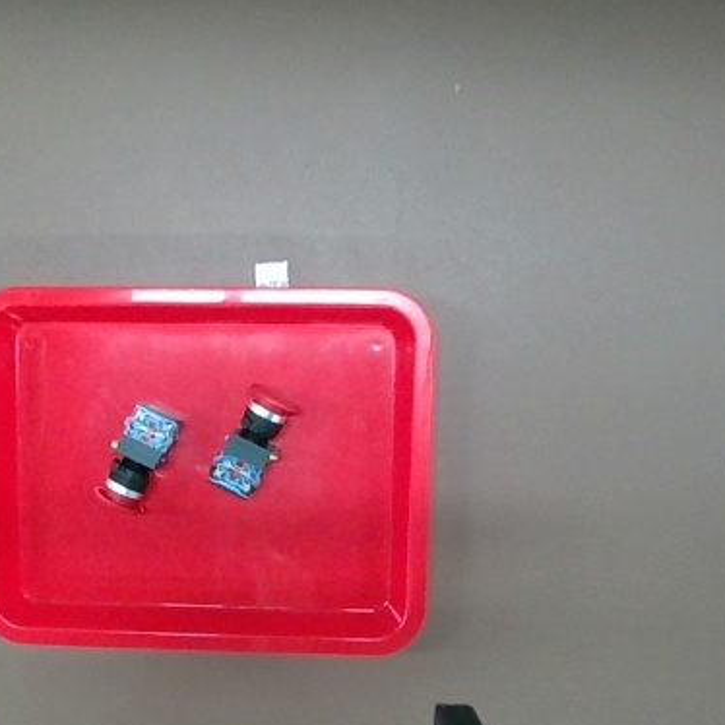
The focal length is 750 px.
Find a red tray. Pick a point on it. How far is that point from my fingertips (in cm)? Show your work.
Where the fingertips would meet: pixel (214, 720), depth ~ 16.4 cm
Red tray: pixel (309, 565), depth ~ 57.3 cm
Forward = object depth - fingertip depth = 57.3 - 16.4 = 40.9 cm
Right of the fingertips ~ 4.6 cm
Down from the fingertips ~ 3.5 cm
Total distance = sqrt(forward**2 + right**2 + down**2) = sqrt(40.9**2 + 4.6**2 + 3.5**2) = 41.3 cm
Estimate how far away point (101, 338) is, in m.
0.564
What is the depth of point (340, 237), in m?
0.550
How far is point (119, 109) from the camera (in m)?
0.550
